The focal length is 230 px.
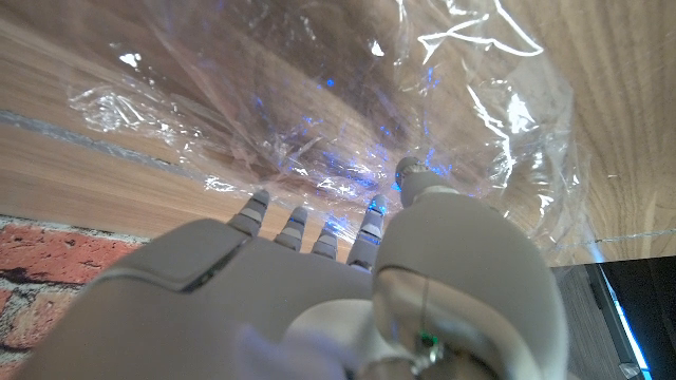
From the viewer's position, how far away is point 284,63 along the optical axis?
0.10 meters

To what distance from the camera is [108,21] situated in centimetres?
9.1

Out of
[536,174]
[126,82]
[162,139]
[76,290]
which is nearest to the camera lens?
[126,82]

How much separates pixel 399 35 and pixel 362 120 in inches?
1.66

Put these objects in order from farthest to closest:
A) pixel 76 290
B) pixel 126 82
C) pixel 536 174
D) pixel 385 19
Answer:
1. pixel 76 290
2. pixel 536 174
3. pixel 126 82
4. pixel 385 19

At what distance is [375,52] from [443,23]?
1.05 inches

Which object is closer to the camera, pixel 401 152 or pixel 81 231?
pixel 401 152

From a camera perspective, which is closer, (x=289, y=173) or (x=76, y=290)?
(x=289, y=173)

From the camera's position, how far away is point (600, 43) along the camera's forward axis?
0.10m

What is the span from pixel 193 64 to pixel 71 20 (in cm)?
4.3

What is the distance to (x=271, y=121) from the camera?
5.13 inches

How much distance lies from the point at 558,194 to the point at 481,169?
9.9 centimetres

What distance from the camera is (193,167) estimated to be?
0.576 feet

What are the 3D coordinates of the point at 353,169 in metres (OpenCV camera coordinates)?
(0.008, -0.019, 0.167)

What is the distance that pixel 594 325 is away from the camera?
1239mm

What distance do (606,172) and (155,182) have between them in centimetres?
37.0

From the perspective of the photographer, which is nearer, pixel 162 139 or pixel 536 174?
pixel 162 139

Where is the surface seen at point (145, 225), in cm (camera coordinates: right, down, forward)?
(-26.5, 3.4, 31.6)

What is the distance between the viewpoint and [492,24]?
0.296ft

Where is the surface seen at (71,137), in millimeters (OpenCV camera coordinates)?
(-178, -37, 154)

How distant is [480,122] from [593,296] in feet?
5.92

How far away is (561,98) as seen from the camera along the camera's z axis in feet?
0.39

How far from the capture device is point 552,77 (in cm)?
10.9
